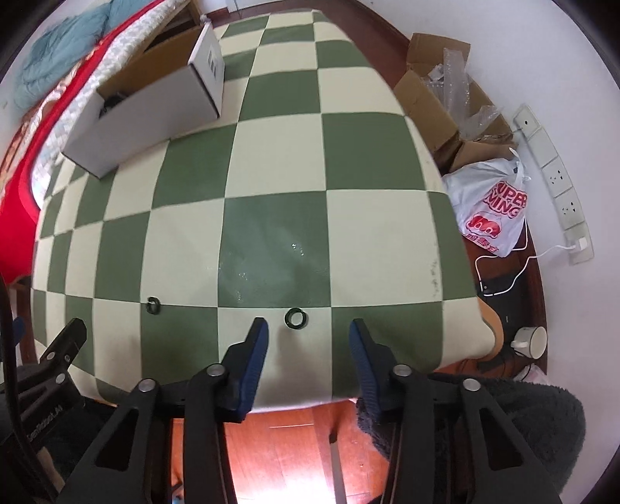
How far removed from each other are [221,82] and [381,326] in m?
0.282

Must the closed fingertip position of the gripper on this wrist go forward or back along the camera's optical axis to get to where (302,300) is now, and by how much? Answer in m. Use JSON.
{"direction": "forward", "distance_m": 0.022}

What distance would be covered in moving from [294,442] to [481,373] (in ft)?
1.853

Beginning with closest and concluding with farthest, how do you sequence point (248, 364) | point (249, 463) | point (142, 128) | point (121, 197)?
point (248, 364) → point (142, 128) → point (121, 197) → point (249, 463)

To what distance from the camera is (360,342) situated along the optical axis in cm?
9.7

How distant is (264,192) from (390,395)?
0.496 feet

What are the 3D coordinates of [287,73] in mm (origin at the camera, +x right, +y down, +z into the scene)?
(-23, -204, 197)

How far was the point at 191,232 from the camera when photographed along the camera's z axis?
167mm

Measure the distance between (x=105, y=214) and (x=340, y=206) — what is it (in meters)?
0.239

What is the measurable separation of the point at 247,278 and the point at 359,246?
0.254 ft

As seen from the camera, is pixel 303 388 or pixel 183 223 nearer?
pixel 303 388

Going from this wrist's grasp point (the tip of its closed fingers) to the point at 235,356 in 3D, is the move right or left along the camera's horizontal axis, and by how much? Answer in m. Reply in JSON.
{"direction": "left", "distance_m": 0.029}

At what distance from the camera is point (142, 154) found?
7.57 inches

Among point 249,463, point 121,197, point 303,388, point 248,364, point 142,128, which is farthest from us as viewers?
point 249,463

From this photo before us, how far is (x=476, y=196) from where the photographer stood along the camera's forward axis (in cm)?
46.6

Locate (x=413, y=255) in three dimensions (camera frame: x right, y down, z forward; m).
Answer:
(0.071, -0.005, 0.151)

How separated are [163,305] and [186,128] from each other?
0.169 metres

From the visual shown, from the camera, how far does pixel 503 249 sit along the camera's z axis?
50.5 centimetres

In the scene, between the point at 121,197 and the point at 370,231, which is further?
the point at 121,197

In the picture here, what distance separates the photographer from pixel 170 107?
0.154m

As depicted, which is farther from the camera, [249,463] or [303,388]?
[249,463]

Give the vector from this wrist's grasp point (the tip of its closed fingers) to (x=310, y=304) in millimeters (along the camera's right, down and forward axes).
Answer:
(0, -11, 21)

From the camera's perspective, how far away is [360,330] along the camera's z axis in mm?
103

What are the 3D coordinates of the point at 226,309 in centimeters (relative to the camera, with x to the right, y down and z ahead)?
(-5.6, 3.1, 15.3)

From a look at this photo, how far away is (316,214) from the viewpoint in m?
0.161

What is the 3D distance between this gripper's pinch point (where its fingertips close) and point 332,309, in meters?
0.025

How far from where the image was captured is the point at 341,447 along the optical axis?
0.502 meters
